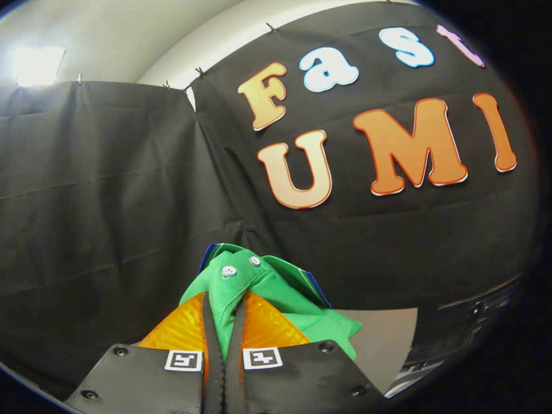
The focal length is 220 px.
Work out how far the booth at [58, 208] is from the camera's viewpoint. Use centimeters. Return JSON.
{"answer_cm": 48.7}

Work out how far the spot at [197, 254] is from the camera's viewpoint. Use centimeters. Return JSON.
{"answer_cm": 91.8}

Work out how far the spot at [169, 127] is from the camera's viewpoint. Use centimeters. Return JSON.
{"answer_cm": 98.5}

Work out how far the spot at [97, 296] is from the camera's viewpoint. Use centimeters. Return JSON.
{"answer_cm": 53.1}

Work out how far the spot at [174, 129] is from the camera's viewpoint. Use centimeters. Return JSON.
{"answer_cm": 100.8}

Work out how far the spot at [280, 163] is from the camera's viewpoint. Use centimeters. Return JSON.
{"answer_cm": 96.5}

